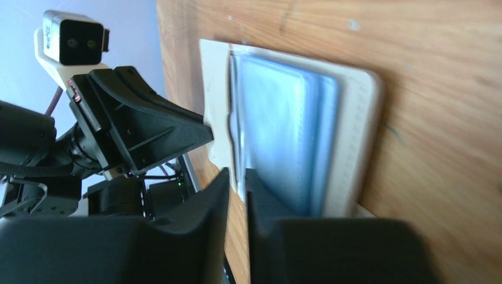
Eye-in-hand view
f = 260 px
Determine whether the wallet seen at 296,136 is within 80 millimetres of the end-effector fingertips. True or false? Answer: true
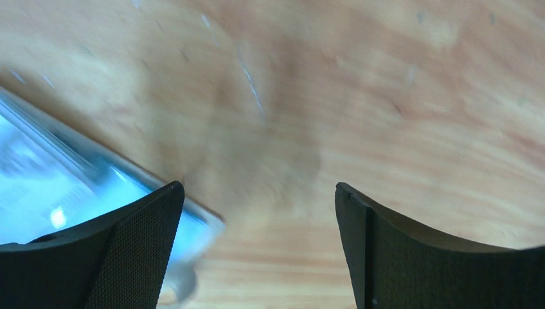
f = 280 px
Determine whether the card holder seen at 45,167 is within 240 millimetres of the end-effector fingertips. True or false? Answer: true
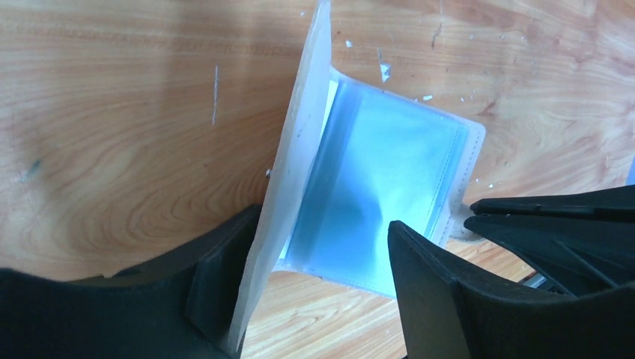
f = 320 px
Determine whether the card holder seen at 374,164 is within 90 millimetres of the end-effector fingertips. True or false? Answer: true
